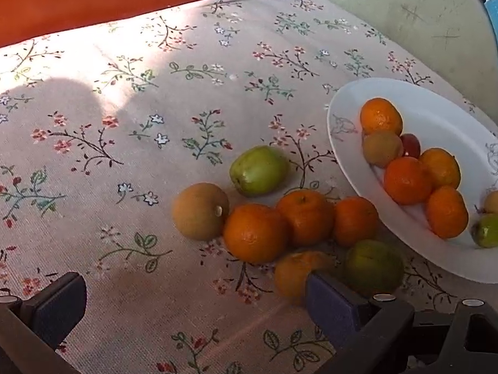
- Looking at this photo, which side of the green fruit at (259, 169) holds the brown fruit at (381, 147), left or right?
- right
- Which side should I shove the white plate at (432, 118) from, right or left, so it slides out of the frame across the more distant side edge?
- right
